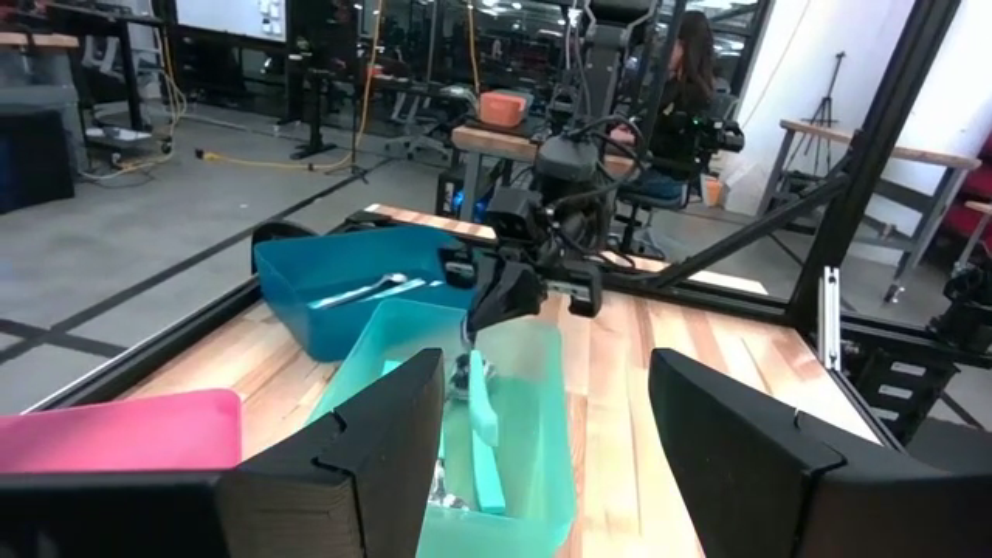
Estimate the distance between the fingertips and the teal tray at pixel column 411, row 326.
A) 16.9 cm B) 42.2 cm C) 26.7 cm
B) 42.2 cm
